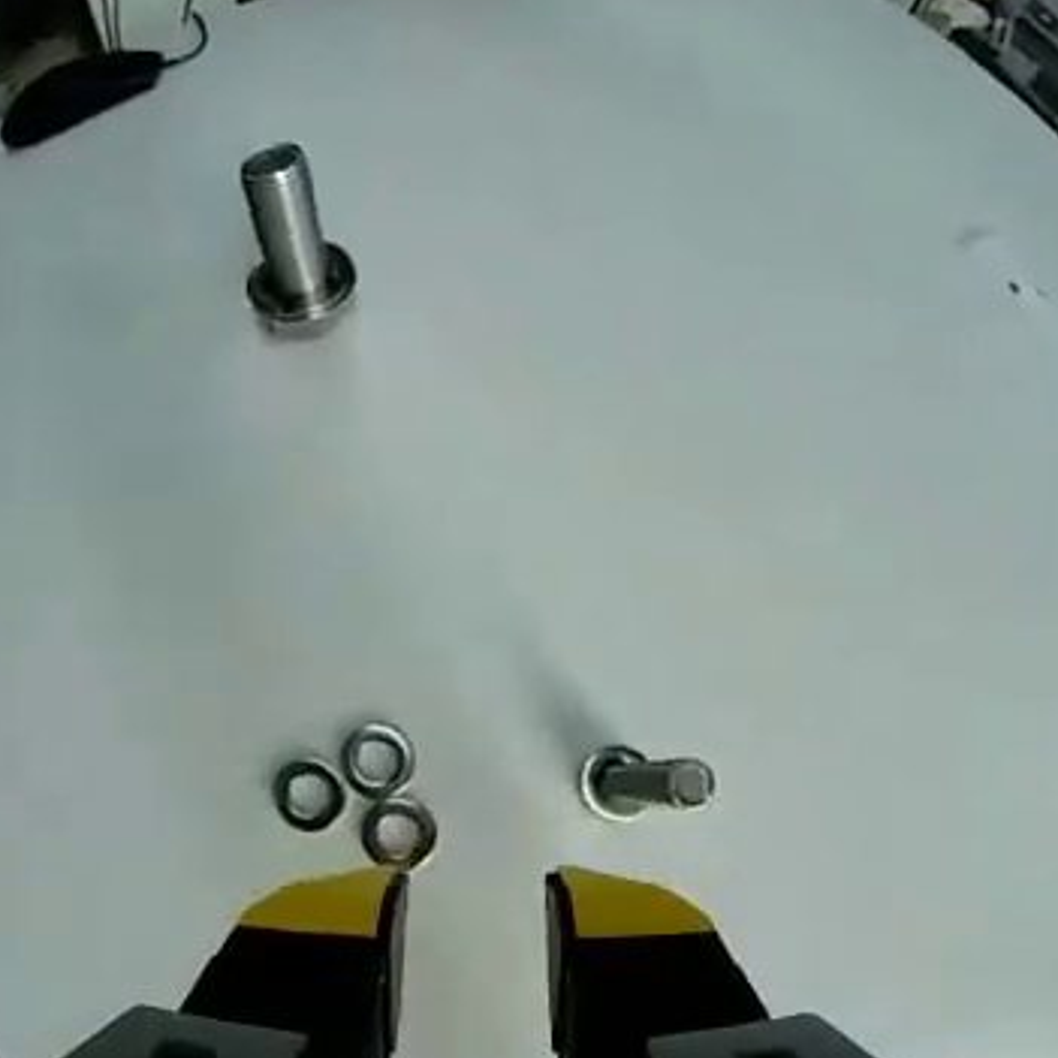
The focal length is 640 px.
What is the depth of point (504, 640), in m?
0.177
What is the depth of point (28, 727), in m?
0.167
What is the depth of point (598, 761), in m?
0.162
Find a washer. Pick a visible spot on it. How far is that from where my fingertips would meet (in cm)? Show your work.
Where the fingertips would meet: at (508, 851), depth ≈ 12.8 cm
Washer: at (381, 733), depth ≈ 16.7 cm
Forward = object depth − fingertip depth = 16.7 − 12.8 = 3.9 cm
Right of the fingertips ≈ -3.1 cm
Down from the fingertips ≈ -1.7 cm
Total distance = √(forward² + right² + down²) = √(3.9² + (-3.1)² + (-1.7)²) = 5.3 cm
